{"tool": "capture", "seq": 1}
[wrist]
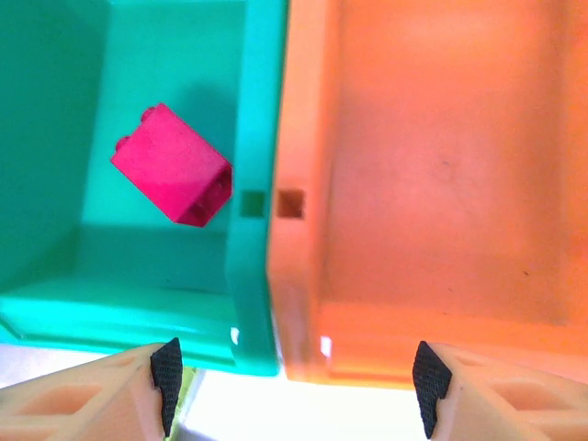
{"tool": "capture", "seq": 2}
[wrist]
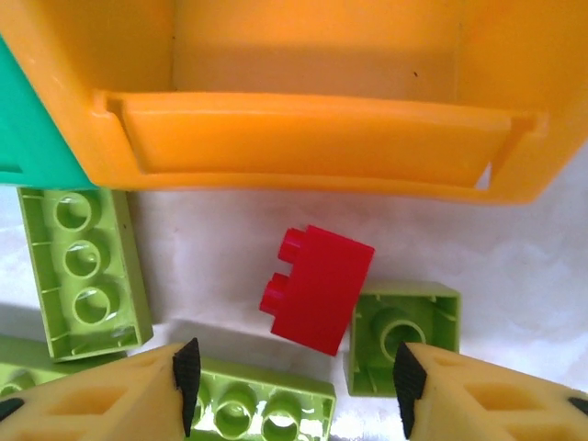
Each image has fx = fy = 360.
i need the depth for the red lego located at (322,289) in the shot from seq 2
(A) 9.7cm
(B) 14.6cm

A

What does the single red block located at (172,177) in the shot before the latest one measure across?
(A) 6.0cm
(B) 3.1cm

B

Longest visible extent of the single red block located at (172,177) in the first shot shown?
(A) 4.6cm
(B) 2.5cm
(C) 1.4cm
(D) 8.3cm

A

